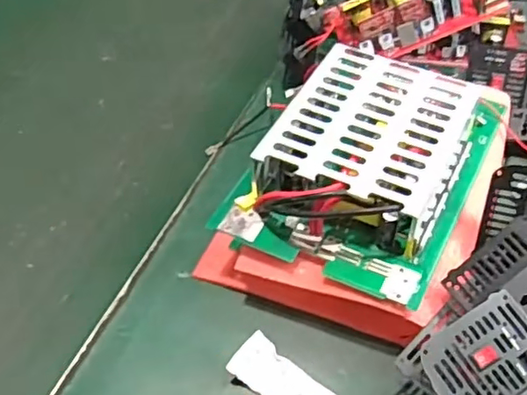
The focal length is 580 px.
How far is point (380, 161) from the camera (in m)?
0.463
